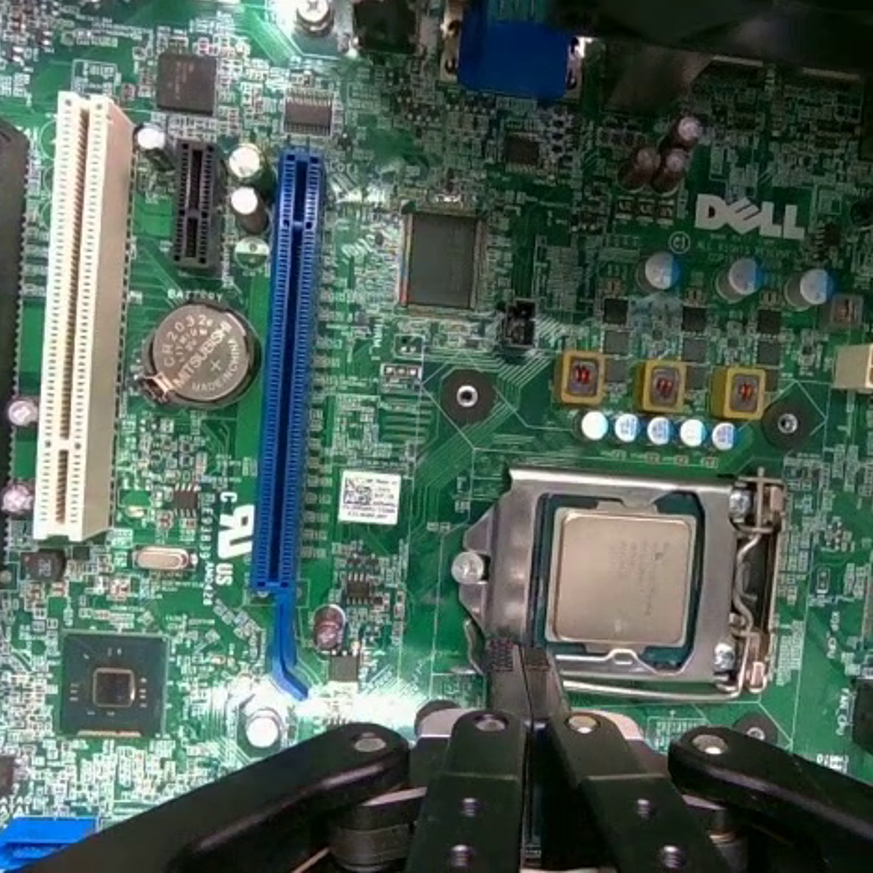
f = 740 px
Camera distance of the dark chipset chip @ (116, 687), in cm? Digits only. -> 15.9
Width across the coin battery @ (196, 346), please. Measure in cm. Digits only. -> 2.3
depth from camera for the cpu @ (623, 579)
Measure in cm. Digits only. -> 16.5
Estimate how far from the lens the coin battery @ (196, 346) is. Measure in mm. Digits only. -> 153
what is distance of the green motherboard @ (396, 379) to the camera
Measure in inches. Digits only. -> 6.4
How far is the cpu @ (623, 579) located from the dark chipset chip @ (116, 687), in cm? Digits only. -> 11.4
